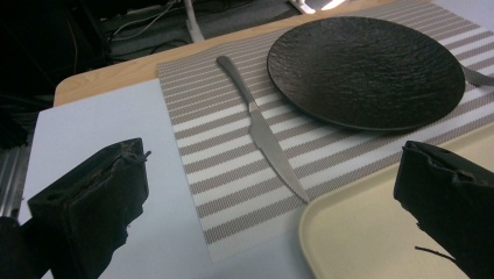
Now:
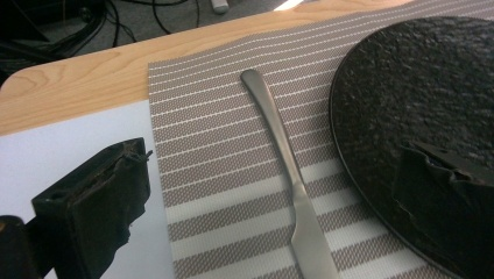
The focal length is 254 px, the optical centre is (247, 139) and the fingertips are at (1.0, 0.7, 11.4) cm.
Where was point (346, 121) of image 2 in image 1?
[278, 71]
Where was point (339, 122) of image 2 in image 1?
[274, 72]
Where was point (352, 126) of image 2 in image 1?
[282, 74]
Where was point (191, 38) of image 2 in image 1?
[184, 50]
